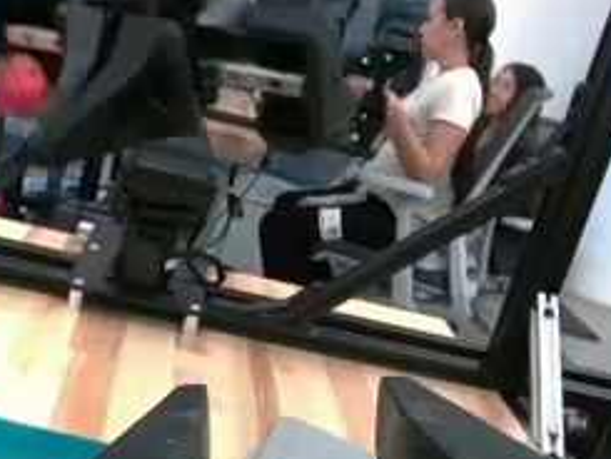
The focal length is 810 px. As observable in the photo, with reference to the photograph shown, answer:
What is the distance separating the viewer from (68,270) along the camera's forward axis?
0.761m

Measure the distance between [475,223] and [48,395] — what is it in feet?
1.351

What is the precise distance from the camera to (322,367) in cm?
73.6

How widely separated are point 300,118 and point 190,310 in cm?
39.3

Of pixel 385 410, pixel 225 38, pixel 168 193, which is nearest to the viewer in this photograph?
pixel 385 410

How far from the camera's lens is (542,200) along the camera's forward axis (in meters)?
0.779

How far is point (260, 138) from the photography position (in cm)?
38.6

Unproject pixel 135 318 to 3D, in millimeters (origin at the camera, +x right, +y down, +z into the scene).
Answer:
(-156, 81, 725)

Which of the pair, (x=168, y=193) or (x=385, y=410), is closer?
(x=385, y=410)

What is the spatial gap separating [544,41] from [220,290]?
13.041ft

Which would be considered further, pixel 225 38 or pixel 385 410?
pixel 225 38

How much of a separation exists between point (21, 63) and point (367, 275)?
42.9 centimetres

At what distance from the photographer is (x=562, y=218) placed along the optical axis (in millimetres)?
775

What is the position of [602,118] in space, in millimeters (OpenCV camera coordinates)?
(260, -97, 754)

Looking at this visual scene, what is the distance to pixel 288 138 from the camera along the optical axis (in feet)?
1.242

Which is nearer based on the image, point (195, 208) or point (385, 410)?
point (385, 410)

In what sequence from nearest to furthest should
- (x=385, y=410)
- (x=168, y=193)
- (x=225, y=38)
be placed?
(x=385, y=410), (x=225, y=38), (x=168, y=193)

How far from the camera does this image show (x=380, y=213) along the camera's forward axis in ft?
8.032

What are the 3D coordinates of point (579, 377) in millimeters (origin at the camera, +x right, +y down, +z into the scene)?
(279, 154, 857)

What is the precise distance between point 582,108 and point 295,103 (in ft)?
1.538

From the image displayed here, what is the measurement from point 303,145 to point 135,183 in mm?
349

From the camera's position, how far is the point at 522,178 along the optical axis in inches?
29.94

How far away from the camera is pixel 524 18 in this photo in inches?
174.11
